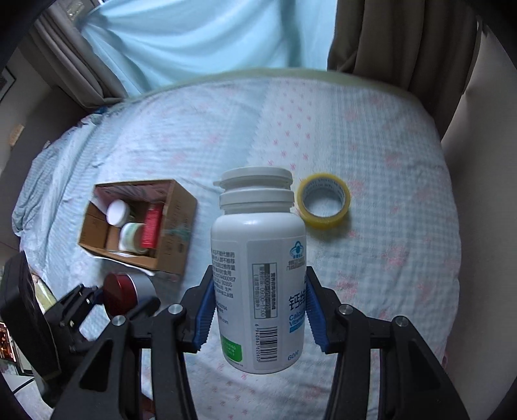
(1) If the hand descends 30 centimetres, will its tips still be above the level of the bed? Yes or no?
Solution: No
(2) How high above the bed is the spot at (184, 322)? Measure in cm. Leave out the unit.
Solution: 27.0
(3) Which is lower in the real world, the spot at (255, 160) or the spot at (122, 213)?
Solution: spot at (255, 160)
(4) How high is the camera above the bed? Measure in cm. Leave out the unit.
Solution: 34.2
